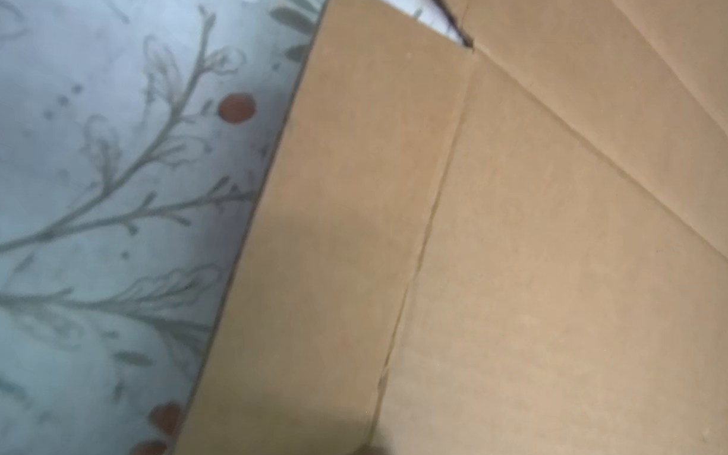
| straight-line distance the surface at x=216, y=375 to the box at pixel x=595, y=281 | 0.112 meters |
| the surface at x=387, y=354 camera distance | 0.095 meters |
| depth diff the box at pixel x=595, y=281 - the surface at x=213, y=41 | 0.034 meters |
